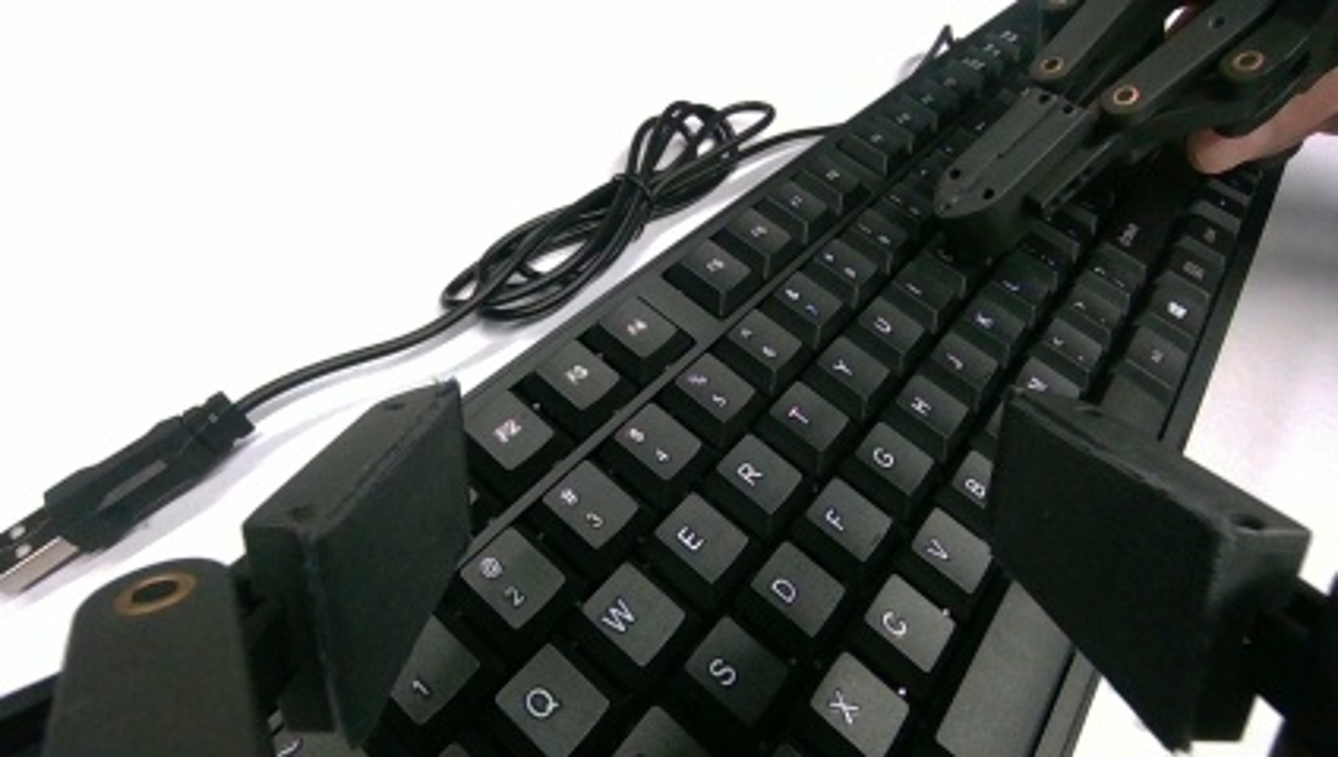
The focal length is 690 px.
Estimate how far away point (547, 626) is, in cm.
11.4
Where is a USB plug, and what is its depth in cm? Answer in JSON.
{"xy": [115, 493], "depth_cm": 12.4}
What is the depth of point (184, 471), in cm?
13.1
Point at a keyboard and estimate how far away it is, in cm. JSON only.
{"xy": [730, 591], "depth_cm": 12.5}
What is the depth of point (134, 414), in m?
0.143
